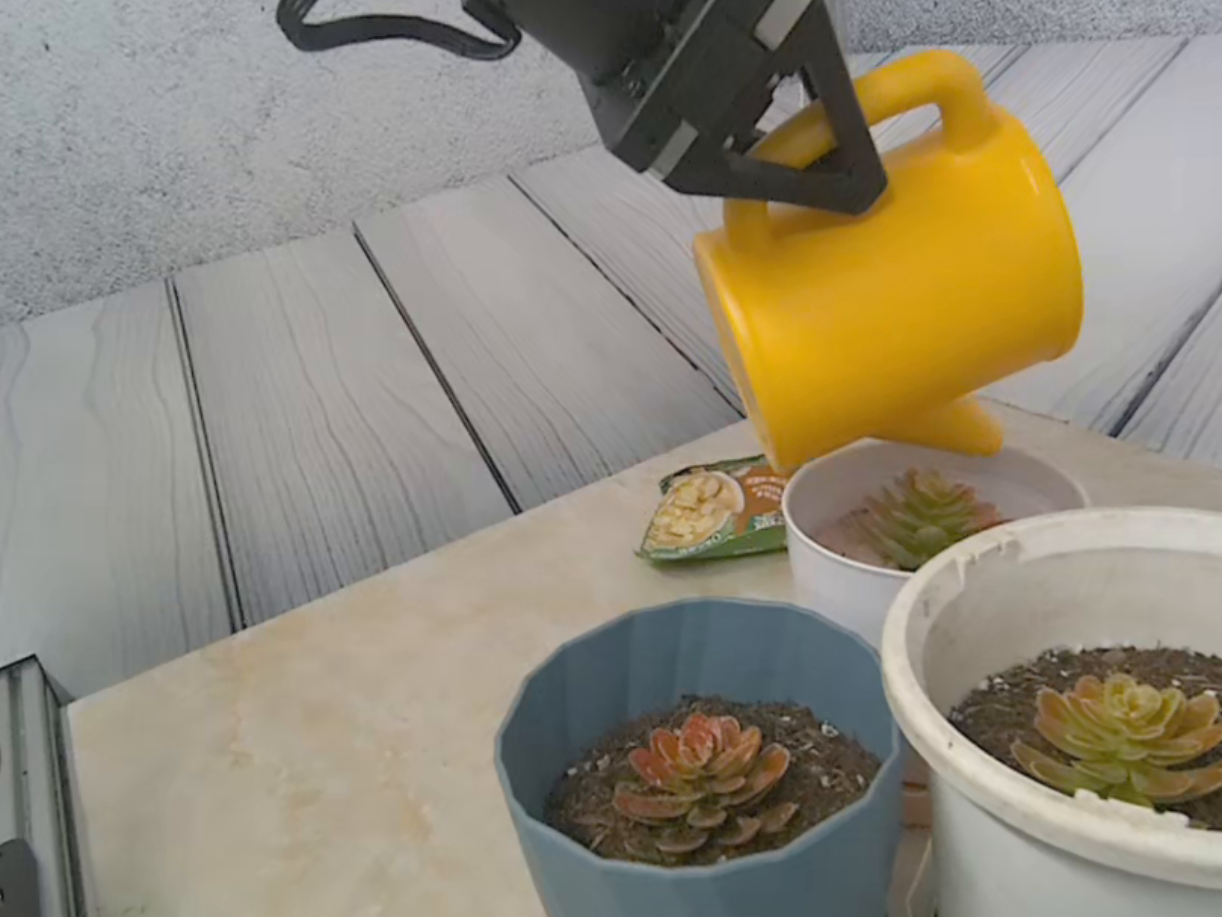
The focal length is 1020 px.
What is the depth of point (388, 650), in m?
0.61
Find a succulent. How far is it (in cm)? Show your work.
Pixel: (706, 769)
Endpoints: (614, 798), (789, 764)
Span in pixels = √((789 - 614)² + (798 - 764)²) = 178 px
Actual span ≈ 5.9 cm
Distance from the camera = focal length · actual span / span in pixels = 1020 · 5.9 / 178 = 33.8 cm
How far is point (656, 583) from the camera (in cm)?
62.7
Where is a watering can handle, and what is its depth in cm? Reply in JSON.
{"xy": [937, 83], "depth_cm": 33.7}
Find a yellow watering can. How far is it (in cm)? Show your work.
Pixel: (876, 310)
Endpoints: (719, 336), (1066, 212)
Span in pixels = √((1066 - 719)² + (336 - 212)²) = 368 px
Actual span ≈ 12.3 cm
Distance from the camera = focal length · actual span / span in pixels = 1020 · 12.3 / 368 = 34.1 cm
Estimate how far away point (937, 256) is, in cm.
34.6
